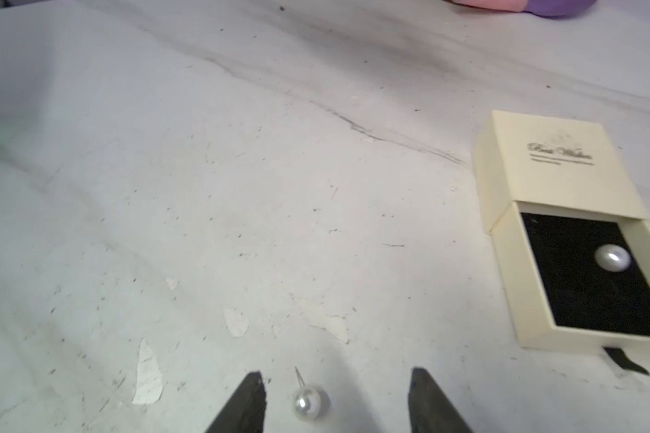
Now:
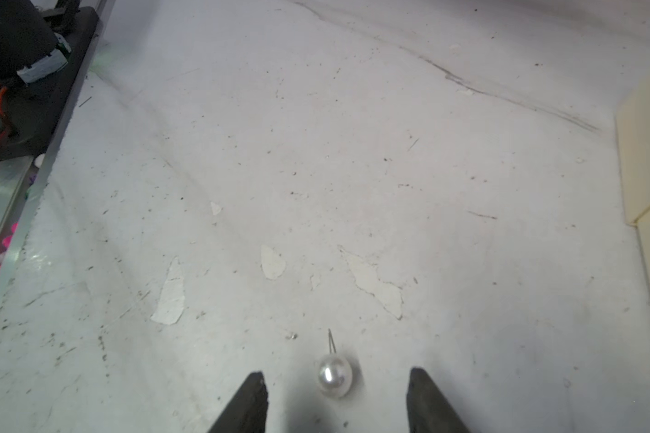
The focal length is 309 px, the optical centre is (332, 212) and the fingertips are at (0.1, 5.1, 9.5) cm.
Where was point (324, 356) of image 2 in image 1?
[296, 390]
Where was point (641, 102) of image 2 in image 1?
[483, 144]
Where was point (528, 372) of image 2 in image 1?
[438, 358]
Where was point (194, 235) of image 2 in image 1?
[157, 313]
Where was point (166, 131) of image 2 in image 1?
[100, 213]
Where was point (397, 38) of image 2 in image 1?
[306, 92]
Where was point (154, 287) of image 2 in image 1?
[128, 372]
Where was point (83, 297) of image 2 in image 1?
[53, 402]
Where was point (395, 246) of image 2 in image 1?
[335, 284]
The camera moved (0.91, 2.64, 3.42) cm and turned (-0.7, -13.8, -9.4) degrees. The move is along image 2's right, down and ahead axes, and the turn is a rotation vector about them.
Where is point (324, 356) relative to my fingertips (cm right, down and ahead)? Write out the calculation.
Match in image 1: (296, 390)
Lens distortion: small, but non-square pixels can throw off triangulation
Depth by eye ≈ 12.1 cm
Right of the camera ≈ -0.3 cm
Down from the camera ≈ 5.3 cm
From the fingertips = (right, down, depth) - fingertips = (-0.3, 5.3, 12.1) - (0.1, 5.1, 9.5) = (-0.4, 0.2, 2.6) cm
Between the fingers? no
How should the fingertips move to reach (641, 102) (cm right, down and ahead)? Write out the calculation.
Match in image 1: (483, 144)
Lens distortion: small
Corrected for the turn = (483, 144) rotated by (0.7, 13.8, 9.4) degrees = (602, 165)
Shift in y = 165 - 102 = 63 px
Pixels from centre = 165 - 212 = -47 px
Depth = (focal length × move down - pixels from centre × move ahead) / shift = (309 × 2.64 - (-47) × 3.42) / 63 = (815.76 - (-160.74)) / 63 = 976.5 / 63 = 15.5 cm
Right of the camera ≈ 15.5 cm
Down from the camera ≈ -5.1 cm
From the fingertips = (right, down, depth) - fingertips = (15.5, -5.1, 15.5) - (0.1, 5.1, 9.5) = (15.4, -10.2, 6.0) cm
Between the fingers? no
